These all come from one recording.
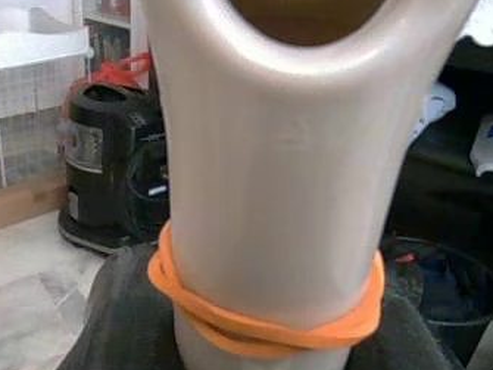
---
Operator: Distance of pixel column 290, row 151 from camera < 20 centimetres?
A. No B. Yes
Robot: B.
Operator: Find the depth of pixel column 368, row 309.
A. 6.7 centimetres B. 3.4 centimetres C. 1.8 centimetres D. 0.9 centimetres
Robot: A.
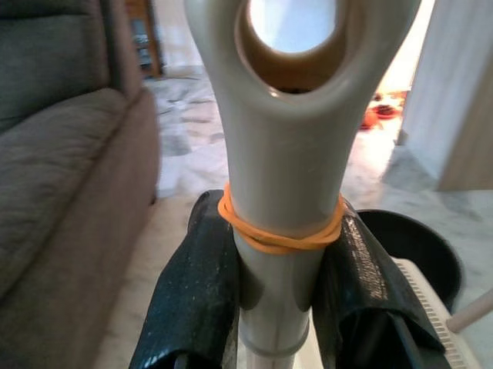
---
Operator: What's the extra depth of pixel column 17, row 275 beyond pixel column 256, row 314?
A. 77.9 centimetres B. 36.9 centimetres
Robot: B.
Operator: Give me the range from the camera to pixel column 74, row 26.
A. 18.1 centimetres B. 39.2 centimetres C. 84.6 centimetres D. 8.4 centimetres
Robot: C.
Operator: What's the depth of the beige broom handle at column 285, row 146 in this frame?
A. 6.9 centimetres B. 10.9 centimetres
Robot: A.
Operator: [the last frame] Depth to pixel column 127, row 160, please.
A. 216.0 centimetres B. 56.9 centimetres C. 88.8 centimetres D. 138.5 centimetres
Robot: C.
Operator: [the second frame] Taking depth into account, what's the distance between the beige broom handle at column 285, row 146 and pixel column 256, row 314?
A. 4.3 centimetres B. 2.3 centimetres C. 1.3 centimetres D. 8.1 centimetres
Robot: A.
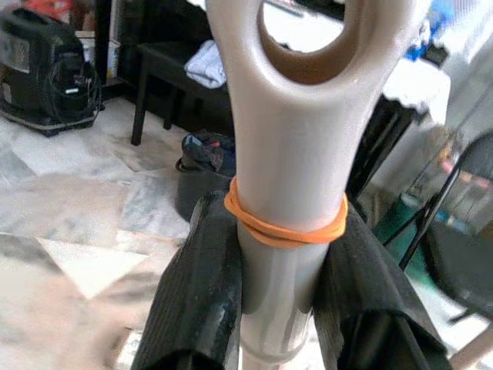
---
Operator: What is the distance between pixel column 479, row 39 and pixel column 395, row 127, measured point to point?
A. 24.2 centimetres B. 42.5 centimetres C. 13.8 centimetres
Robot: B.
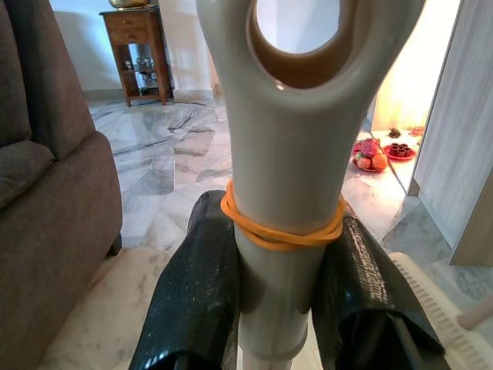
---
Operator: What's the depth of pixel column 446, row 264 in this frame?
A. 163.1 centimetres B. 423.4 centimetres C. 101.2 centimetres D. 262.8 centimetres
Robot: C.
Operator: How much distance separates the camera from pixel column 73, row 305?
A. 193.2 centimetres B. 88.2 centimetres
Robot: B.
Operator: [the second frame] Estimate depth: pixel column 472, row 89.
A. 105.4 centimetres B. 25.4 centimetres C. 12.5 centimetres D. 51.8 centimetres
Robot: A.
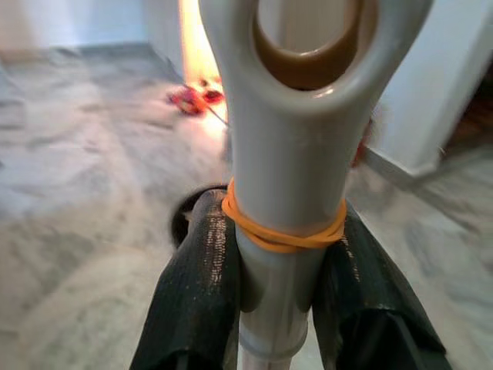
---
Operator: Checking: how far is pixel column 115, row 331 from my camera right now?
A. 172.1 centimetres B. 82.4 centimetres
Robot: B.
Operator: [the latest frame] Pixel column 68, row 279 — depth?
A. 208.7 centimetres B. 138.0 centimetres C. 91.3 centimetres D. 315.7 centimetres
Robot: C.
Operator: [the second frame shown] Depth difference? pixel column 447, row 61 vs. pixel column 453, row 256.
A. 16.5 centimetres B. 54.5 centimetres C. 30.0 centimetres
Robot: B.
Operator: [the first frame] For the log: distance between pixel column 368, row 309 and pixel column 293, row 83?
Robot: 2.7 centimetres
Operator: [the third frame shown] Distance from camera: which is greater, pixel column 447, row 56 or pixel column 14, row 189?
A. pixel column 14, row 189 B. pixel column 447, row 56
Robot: B.
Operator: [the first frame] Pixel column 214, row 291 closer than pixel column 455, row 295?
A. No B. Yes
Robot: B.
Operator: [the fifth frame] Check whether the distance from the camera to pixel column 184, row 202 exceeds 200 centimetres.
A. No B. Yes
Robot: A.
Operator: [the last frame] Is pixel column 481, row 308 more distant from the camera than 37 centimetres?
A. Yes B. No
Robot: A.
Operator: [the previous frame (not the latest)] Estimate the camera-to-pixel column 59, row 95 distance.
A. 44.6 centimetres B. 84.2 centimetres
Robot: B.
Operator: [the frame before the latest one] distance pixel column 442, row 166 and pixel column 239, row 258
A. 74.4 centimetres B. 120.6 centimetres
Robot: B.
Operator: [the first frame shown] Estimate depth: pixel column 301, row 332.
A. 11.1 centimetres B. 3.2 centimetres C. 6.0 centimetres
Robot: C.
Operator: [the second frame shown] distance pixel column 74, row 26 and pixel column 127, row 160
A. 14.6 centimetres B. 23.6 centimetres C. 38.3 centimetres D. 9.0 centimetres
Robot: C.
